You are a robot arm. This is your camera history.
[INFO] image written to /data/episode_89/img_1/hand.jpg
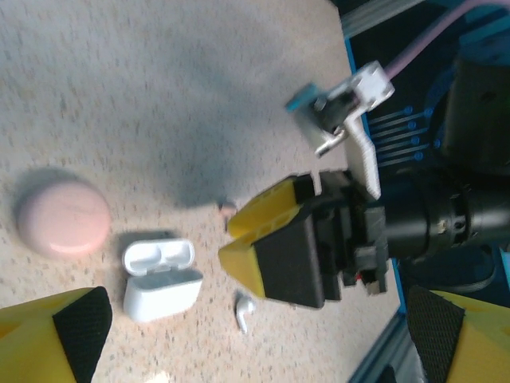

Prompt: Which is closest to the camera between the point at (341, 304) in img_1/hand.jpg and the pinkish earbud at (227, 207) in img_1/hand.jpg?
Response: the pinkish earbud at (227, 207) in img_1/hand.jpg

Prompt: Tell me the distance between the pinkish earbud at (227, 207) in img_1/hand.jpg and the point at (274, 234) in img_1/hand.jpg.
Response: 0.14 m

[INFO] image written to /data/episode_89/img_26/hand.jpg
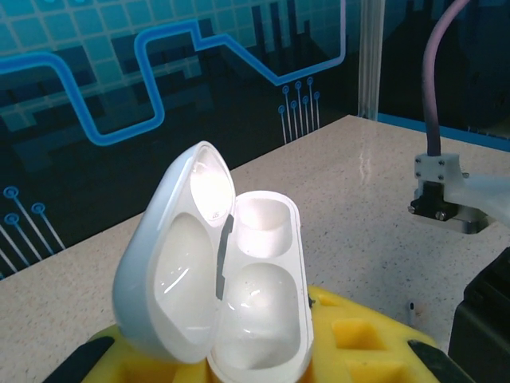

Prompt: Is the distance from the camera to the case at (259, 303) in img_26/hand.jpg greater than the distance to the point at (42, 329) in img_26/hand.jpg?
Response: no

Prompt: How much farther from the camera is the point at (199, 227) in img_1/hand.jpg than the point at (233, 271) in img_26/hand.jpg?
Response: 0.21 m

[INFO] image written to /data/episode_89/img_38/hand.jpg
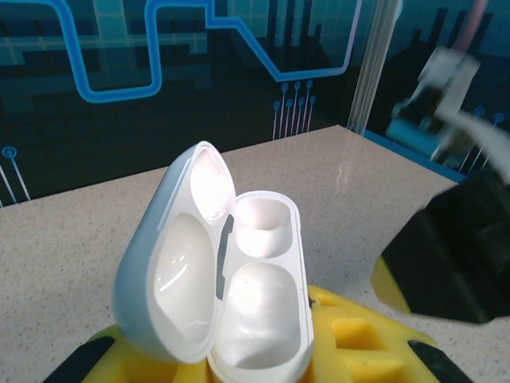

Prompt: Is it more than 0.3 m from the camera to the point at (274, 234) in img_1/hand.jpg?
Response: no

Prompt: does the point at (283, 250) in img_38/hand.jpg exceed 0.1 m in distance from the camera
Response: no

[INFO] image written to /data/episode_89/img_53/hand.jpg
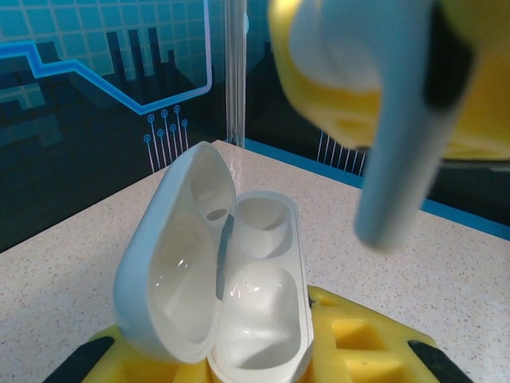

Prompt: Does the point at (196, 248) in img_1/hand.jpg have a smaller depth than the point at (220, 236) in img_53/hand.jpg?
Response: no

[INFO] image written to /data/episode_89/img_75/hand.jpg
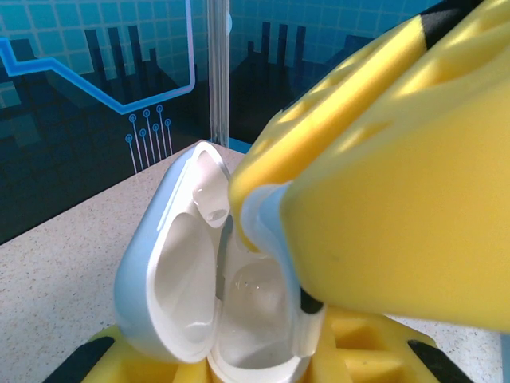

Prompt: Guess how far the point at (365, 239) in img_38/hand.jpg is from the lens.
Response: 0.48 m

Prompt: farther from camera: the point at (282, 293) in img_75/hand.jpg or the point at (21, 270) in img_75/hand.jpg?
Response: the point at (21, 270) in img_75/hand.jpg

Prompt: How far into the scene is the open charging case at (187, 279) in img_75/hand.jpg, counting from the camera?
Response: 0.06 m

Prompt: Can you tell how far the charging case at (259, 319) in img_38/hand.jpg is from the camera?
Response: 0.07 m

